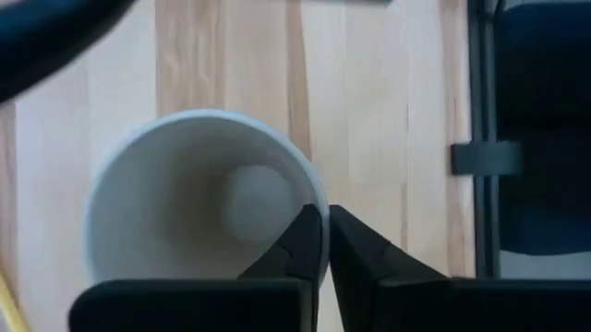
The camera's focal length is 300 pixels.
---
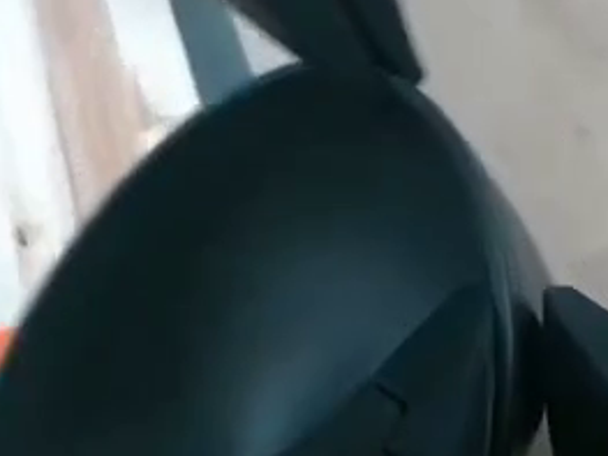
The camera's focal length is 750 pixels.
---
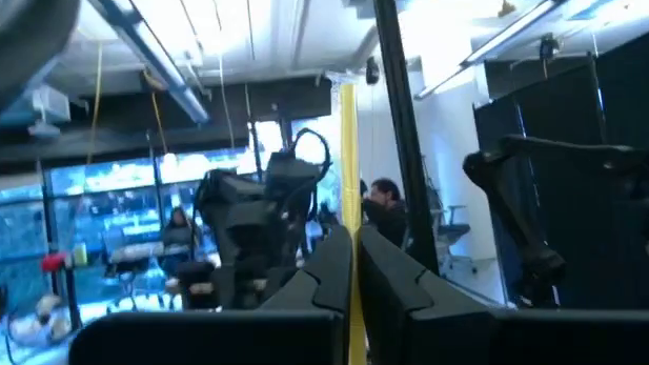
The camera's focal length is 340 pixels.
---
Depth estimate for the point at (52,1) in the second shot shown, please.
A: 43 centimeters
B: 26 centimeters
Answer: A
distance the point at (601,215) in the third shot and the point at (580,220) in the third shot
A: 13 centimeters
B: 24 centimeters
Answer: A
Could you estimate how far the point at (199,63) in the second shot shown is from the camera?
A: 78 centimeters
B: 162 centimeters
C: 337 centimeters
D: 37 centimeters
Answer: D
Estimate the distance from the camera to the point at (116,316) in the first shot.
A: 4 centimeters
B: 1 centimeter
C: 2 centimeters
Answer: A
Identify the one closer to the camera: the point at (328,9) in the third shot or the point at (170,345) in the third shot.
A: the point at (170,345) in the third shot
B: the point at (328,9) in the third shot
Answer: A
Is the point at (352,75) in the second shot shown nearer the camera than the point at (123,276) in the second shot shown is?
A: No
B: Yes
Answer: B
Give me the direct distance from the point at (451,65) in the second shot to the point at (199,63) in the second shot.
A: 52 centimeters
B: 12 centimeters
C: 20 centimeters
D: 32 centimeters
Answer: B
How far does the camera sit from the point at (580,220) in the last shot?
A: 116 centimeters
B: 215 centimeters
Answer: B
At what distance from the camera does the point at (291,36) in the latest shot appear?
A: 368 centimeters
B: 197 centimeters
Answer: A
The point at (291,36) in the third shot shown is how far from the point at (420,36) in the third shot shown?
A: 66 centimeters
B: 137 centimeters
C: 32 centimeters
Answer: B
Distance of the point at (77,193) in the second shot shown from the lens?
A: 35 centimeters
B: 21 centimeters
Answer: A
